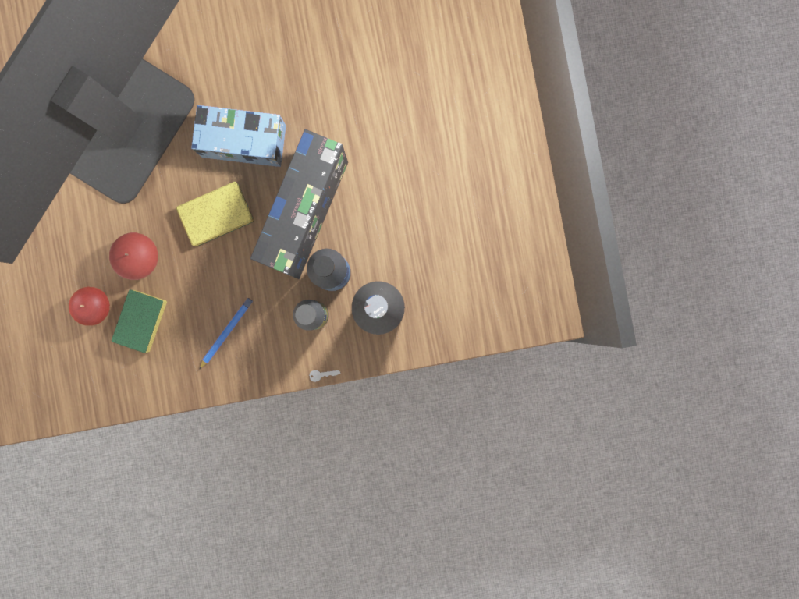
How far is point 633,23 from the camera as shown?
7.493 ft

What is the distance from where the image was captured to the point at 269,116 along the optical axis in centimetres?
145.6

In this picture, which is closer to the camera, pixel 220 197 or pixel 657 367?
pixel 220 197

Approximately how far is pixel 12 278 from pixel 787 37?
183.5cm

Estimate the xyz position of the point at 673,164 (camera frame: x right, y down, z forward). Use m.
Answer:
(0.659, -0.324, 2.276)

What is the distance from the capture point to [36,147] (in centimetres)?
129.9

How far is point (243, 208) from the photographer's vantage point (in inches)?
59.37

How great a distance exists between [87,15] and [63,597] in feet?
5.06

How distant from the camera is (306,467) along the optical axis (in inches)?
88.94

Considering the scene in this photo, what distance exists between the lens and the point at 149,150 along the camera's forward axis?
5.009 ft

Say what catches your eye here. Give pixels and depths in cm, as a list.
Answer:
- sponge (214, 214): 150.8 cm

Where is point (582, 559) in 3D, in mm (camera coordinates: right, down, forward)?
(436, 619, 2254)

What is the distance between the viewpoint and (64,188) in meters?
1.54

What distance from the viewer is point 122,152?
60.11 inches

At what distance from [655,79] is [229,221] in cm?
124.5

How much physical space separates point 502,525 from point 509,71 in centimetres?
115.9
